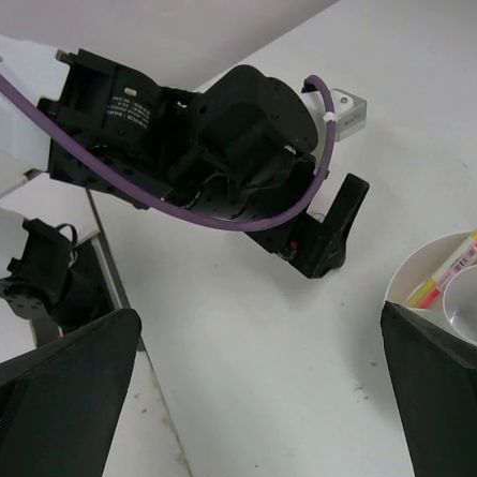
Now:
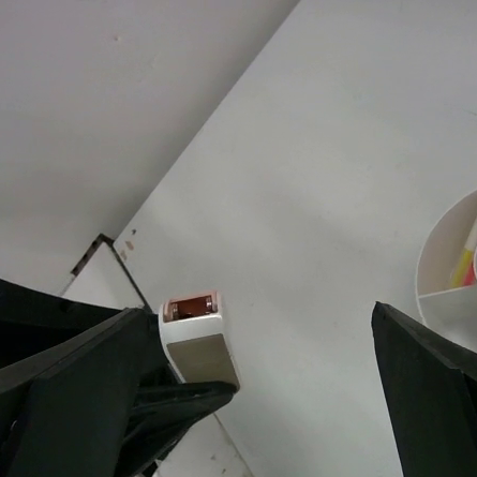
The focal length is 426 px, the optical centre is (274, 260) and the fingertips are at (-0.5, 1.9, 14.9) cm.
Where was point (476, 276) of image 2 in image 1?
[443, 303]
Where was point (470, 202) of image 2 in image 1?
[450, 241]
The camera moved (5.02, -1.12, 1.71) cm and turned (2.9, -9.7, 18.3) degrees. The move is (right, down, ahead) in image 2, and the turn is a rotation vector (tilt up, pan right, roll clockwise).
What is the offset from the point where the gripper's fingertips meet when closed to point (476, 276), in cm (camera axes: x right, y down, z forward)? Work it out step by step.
Match in image 1: (443, 303)
Lens distortion: small
Corrected for the turn = (443, 303) rotated by (-2.9, 9.7, -18.3) degrees = (542, 257)
Shift in x = 542 - 476 = 66 px
Pixels from centre = 542 - 274 = 268 px
Depth = (focal length * move right - pixels from centre * move ahead) / shift = (426 * 5.02 - 268 * 1.71) / 66 = (2138.52 - 458.28) / 66 = 1680.24 / 66 = 25.5 cm
Right of the camera = (x - centre x) * depth / focal length = (476 - 274) * 25.5 / 426 = 12.1 cm
Down from the camera = (y - centre y) * depth / focal length = (276 - 260) * 25.5 / 426 = 1.0 cm
From the fingertips = (right, down, depth) - fingertips = (12.1, 1.0, 25.5) - (-0.5, 1.9, 14.9) = (12.6, -0.9, 10.6) cm
Would the fingertips close on that exact spot? no
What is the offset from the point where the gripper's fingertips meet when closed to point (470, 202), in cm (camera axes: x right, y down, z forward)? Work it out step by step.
Match in image 1: (450, 241)
Lens distortion: small
Corrected for the turn = (450, 241) rotated by (-2.9, 9.7, -18.3) degrees = (526, 191)
Shift in x = 526 - 470 = 56 px
Pixels from centre = 526 - 274 = 252 px
Depth = (focal length * move right - pixels from centre * move ahead) / shift = (426 * 5.02 - 252 * 1.71) / 56 = (2138.52 - 430.92) / 56 = 1707.6 / 56 = 30.5 cm
Right of the camera ≈ 14.2 cm
Down from the camera ≈ -4.2 cm
From the fingertips = (right, down, depth) - fingertips = (14.2, -4.2, 30.5) - (-0.5, 1.9, 14.9) = (14.7, -6.1, 15.6) cm
Would the fingertips close on that exact spot? no
